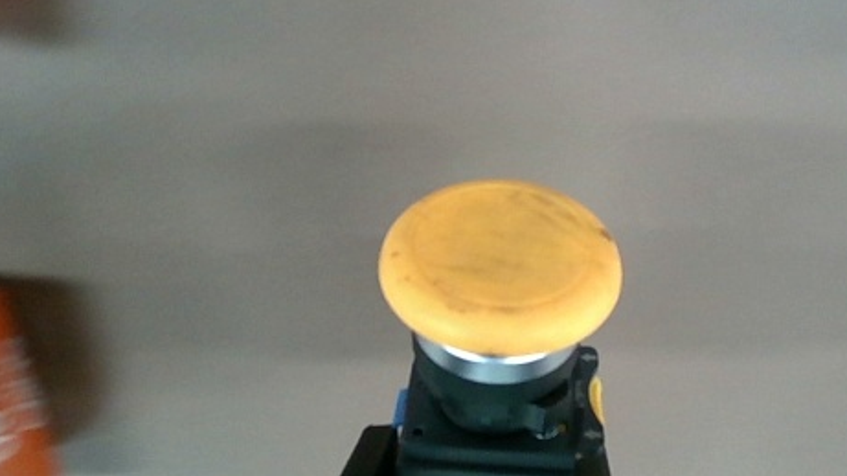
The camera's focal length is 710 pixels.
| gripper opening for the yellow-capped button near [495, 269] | 38 millimetres |
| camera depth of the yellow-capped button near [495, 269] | 111 millimetres |
